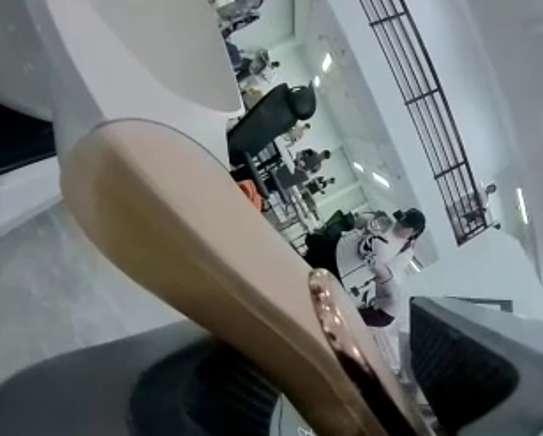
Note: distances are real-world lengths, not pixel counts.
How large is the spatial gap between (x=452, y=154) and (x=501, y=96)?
1.65 m

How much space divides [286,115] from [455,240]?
14.950ft

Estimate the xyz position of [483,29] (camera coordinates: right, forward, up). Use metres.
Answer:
(3.635, 2.967, 3.372)

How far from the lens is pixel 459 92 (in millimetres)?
3510

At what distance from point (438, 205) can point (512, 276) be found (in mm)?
1769

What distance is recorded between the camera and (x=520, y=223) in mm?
4053

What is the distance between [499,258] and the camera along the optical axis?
335.5 cm

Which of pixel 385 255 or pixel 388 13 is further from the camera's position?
pixel 388 13

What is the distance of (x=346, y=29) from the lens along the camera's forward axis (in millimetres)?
3566

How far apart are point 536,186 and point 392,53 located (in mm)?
3948

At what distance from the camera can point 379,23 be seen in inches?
134.84

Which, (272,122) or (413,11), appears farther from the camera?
(413,11)

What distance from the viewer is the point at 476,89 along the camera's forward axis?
11.279ft

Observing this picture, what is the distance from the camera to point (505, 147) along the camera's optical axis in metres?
3.66

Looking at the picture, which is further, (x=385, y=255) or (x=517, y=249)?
(x=517, y=249)

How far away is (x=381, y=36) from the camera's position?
3.49m

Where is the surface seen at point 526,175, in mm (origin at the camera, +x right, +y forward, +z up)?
(4800, 3535, 641)
